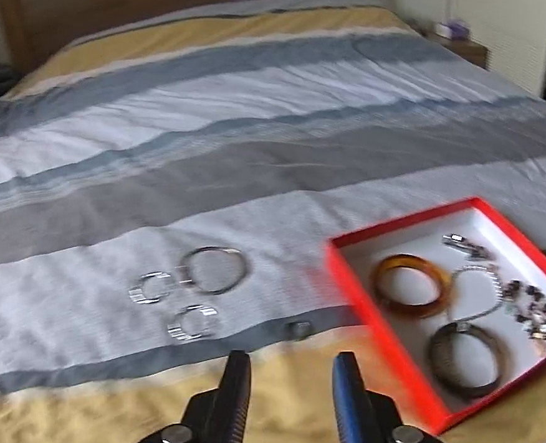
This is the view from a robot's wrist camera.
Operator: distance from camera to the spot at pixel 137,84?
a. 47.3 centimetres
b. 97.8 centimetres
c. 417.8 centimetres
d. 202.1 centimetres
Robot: b
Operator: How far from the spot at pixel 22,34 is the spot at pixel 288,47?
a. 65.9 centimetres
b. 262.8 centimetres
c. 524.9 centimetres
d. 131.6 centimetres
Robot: d
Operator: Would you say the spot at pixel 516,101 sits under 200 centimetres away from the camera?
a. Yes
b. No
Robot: a
